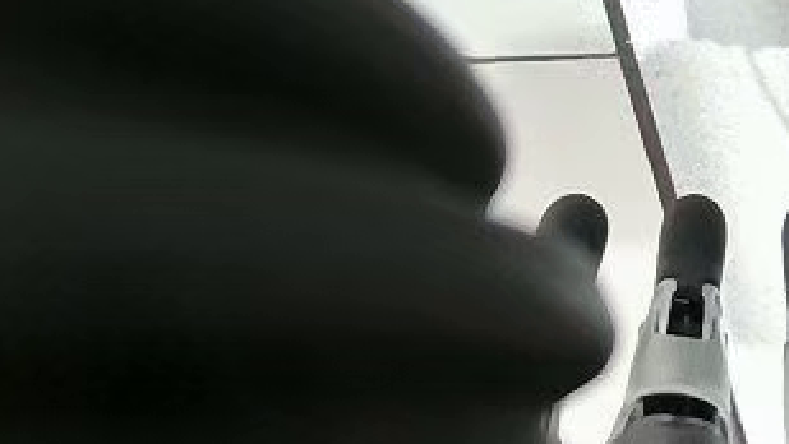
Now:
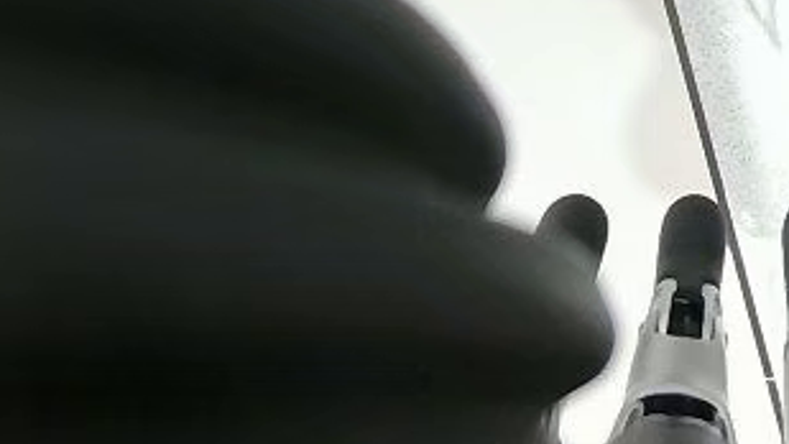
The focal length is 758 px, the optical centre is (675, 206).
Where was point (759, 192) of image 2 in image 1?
[743, 309]
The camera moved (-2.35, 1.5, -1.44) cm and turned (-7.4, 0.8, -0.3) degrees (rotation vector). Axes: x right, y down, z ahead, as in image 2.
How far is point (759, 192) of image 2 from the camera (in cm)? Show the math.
Match in image 1: (743, 309)
Lens distortion: small
Corrected for the turn = (743, 309) rotated by (7.4, -0.8, 0.3) degrees = (731, 211)
Shift in x = 731 - 759 = -28 px
Pixels from centre = 731 - 675 = 56 px
Depth = (focal length * move right - pixels from centre * move ahead) / shift = (758 * (-2.35) - 56 * (-1.44)) / (-28) = (-1781.3 - (-80.64)) / (-28) = -1700.66 / (-28) = 60.7 cm
